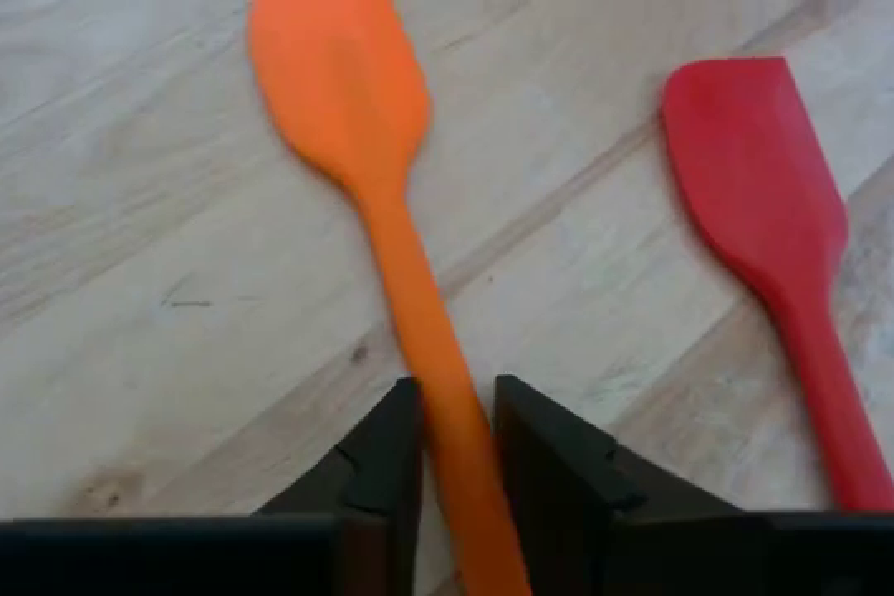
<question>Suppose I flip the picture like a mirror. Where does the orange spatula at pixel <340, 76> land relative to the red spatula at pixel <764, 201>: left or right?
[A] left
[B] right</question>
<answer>[B]</answer>
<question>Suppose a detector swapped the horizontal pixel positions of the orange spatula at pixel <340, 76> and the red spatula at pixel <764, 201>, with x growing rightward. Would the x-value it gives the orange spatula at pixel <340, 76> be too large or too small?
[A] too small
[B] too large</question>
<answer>[B]</answer>
